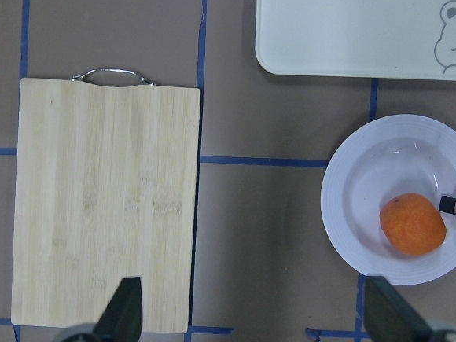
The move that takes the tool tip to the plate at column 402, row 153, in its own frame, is 229 millimeters to the right, 21 millimeters up and 339 millimeters forward.
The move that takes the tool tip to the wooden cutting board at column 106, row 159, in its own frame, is 169 millimeters to the left, 14 millimeters up and 332 millimeters forward.
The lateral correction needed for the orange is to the right.
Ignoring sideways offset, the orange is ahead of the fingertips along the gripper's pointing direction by 293 millimeters.
